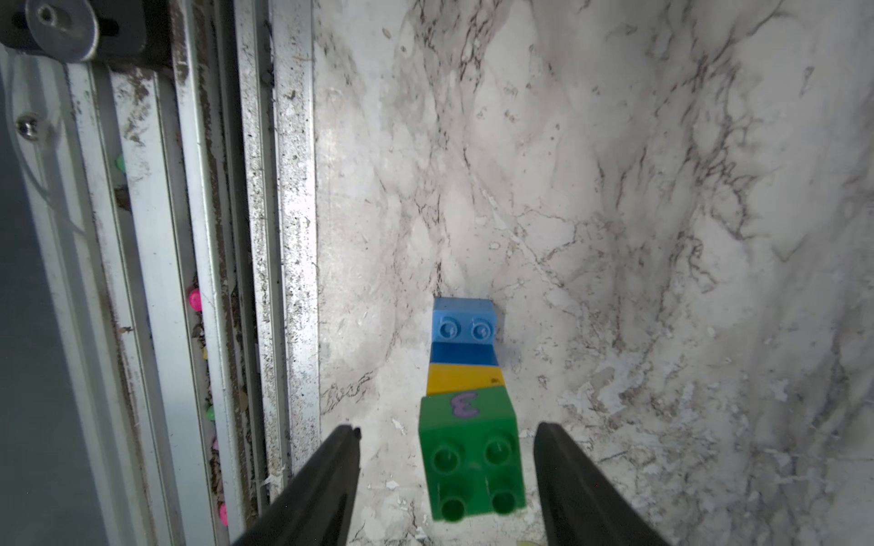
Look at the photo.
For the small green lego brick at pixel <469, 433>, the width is 30mm.
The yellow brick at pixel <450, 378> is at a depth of 124mm.
